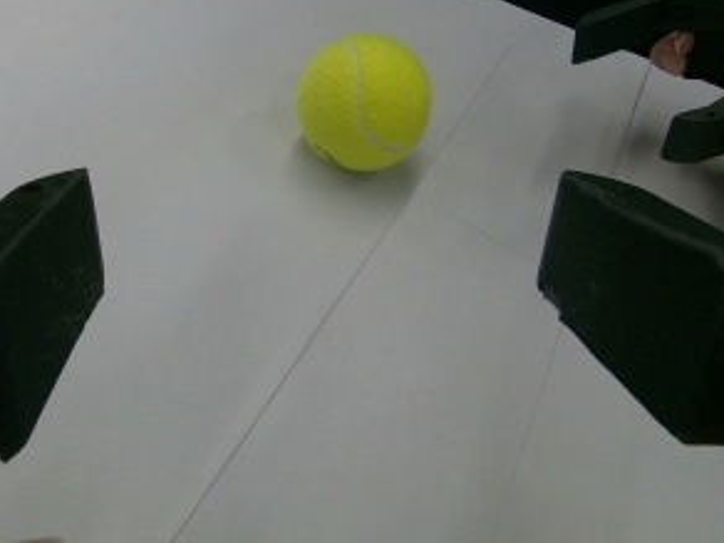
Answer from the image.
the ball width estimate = 64 mm
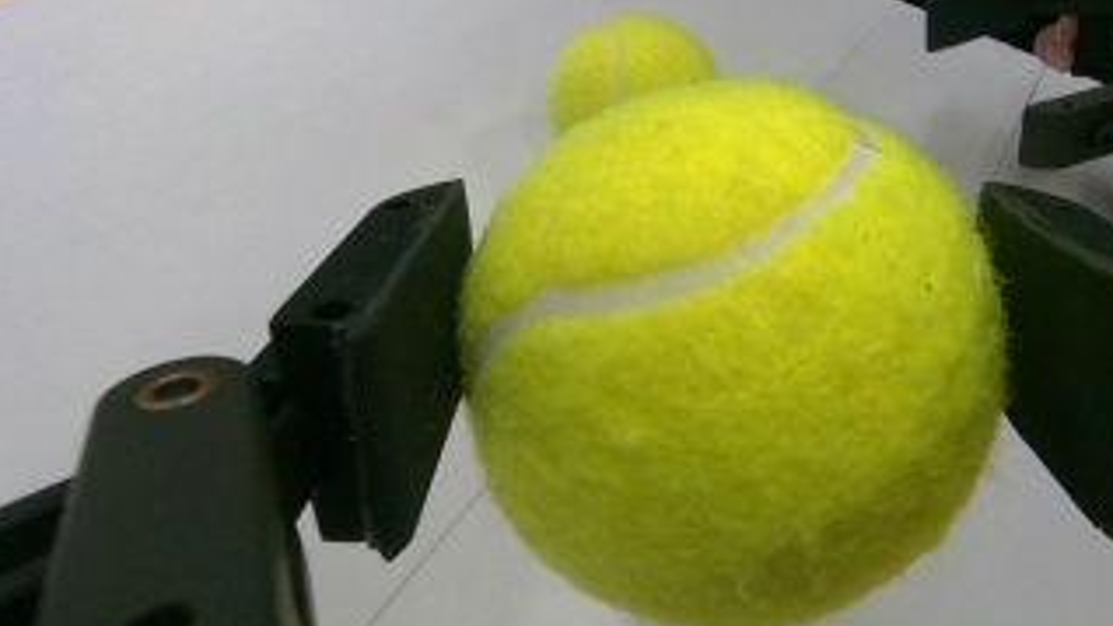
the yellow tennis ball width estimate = 65 mm
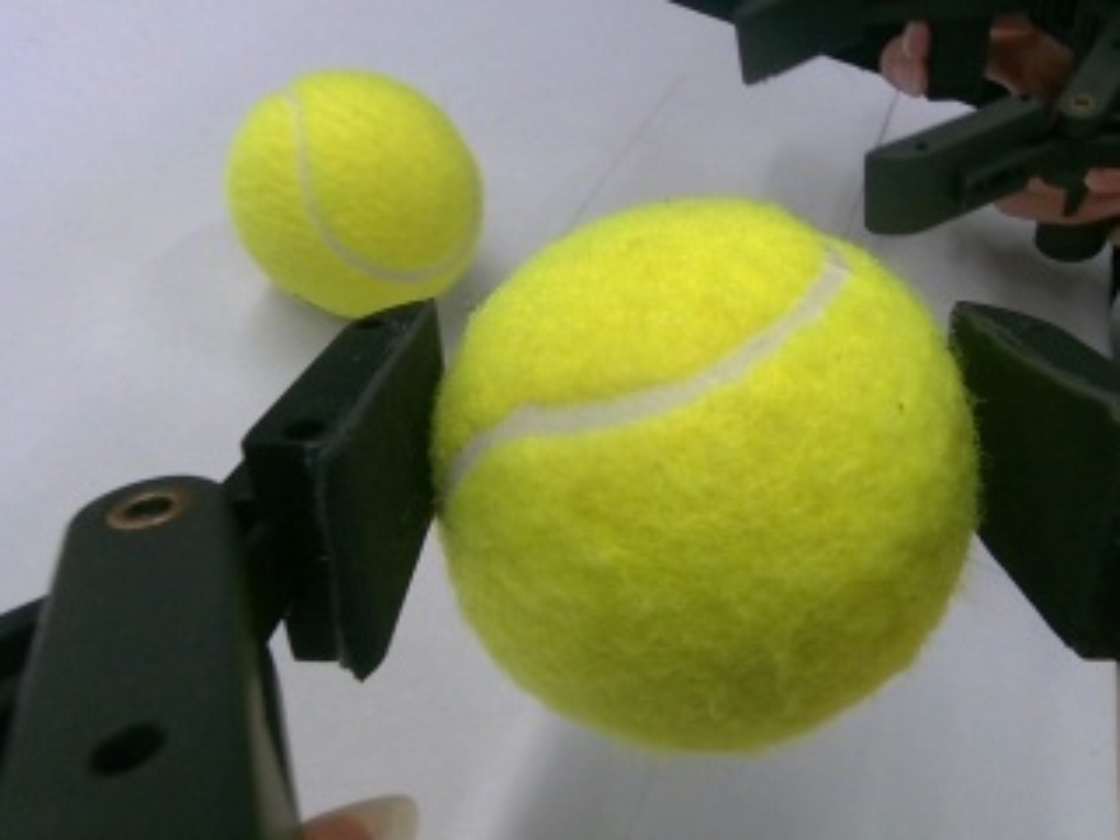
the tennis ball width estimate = 62 mm
